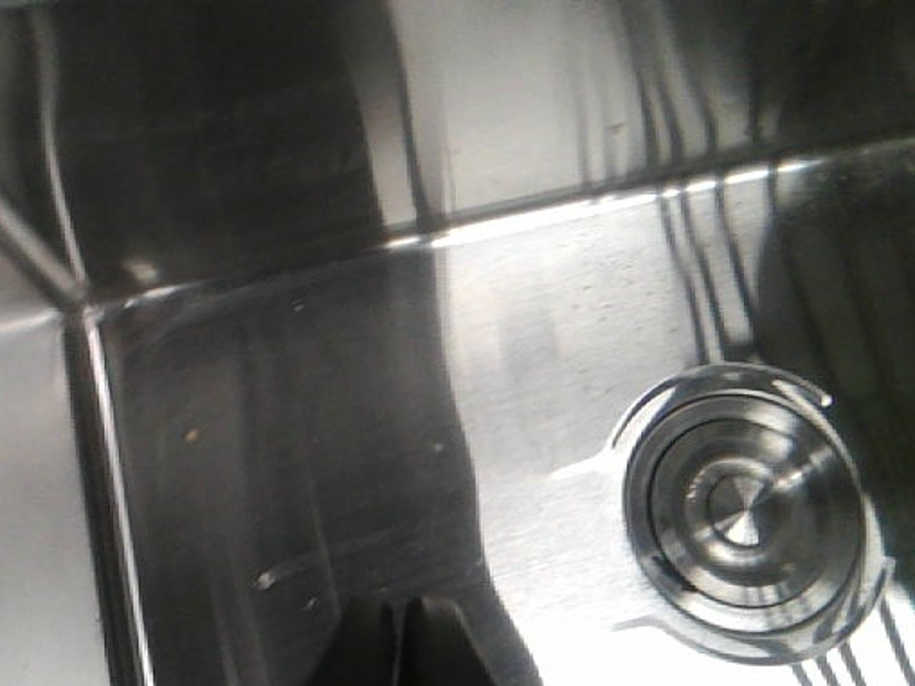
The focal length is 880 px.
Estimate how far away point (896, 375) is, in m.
0.43
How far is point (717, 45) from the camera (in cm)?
32.8
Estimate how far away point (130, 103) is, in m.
0.27
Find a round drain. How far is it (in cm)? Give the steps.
Pixel: (751, 530)
Endpoints: (690, 373), (803, 655)
Span in the image = √((803 - 690)² + (655 - 373)²) = 304 px
Real span ≈ 13.6 cm
Distance = focal length × real span / span in the image = 880 × 13.6 / 304 = 39.4 cm
